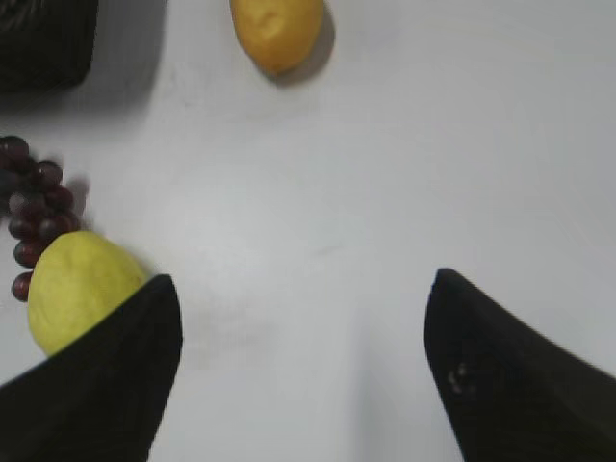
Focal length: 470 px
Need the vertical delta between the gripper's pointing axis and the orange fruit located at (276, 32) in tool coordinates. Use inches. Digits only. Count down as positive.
-2
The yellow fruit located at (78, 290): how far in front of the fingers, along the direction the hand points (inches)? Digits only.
5
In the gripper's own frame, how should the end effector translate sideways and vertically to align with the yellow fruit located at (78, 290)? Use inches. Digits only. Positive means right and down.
-5, 3
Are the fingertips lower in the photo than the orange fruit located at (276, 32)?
yes
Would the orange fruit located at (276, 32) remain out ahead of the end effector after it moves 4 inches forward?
yes
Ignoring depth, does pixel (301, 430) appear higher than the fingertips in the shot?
no
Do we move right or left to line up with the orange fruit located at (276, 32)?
left
